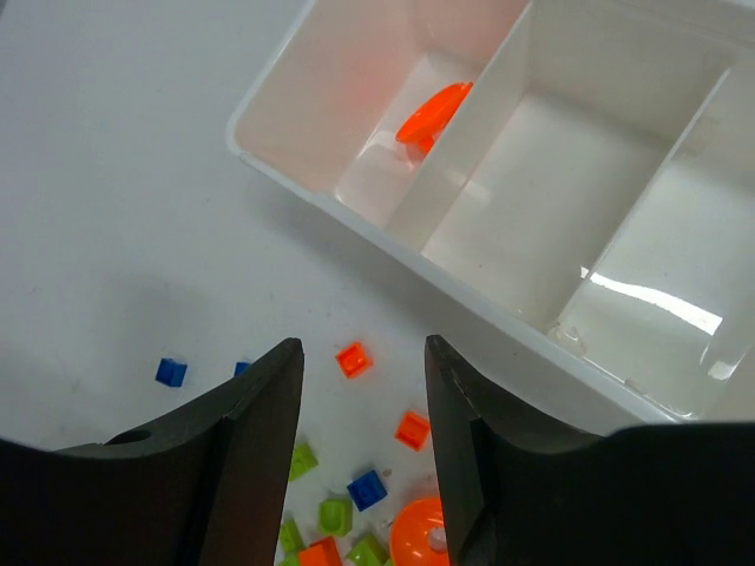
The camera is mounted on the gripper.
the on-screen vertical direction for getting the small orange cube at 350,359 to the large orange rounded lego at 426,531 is down
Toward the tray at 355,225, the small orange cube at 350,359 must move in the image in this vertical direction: up.
